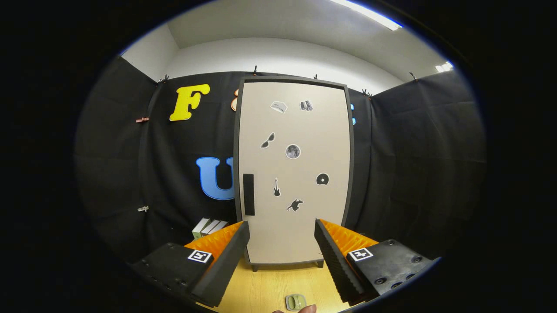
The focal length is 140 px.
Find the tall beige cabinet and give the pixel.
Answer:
(292,174)

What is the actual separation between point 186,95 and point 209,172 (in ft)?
2.377

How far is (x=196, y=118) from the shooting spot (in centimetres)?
83.0

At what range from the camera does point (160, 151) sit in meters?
0.743

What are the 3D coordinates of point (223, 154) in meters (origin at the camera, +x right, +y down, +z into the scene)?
(-0.377, -0.060, 0.872)

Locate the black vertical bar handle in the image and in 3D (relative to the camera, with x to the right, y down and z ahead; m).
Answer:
[248, 194], at (-0.097, 0.109, 0.406)

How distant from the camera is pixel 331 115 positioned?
42.7cm

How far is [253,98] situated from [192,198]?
83.8cm

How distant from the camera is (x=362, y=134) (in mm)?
1028

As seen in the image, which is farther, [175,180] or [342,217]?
[175,180]

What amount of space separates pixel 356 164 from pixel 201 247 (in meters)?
1.172

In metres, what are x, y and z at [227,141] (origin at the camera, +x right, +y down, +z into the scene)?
(-0.354, -0.152, 0.879)

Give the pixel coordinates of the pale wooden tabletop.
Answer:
[270, 288]

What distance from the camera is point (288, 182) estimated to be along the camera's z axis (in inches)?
16.52

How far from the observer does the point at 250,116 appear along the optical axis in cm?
39.5

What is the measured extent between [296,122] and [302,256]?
0.573m

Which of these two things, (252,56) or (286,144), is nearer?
(286,144)

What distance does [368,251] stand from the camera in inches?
2.79

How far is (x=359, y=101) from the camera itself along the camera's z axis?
102.4 cm
